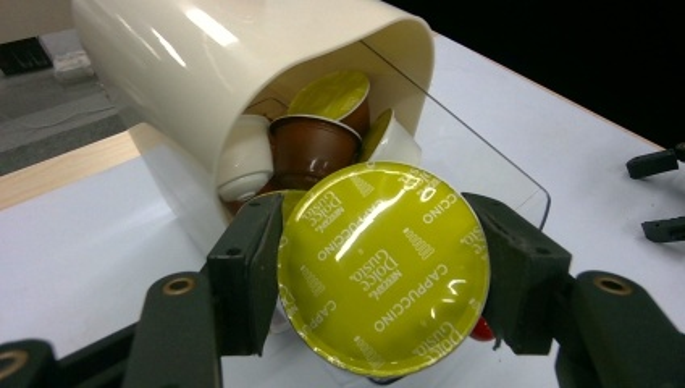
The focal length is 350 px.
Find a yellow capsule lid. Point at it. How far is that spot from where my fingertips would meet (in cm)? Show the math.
Where the fingertips would meet: at (372, 217), depth ≈ 11.4 cm
Yellow capsule lid: at (383, 259), depth ≈ 8.4 cm
Forward = object depth - fingertip depth = 8.4 - 11.4 = -3.0 cm
Right of the fingertips ≈ 0.0 cm
Down from the fingertips ≈ 0.8 cm
Straight-line distance = √(forward² + right² + down²) = √((-3.0)² + 0.0² + 0.8²) = 3.1 cm
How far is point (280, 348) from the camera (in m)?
0.256
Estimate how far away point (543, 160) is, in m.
0.399
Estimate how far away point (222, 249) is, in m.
0.072
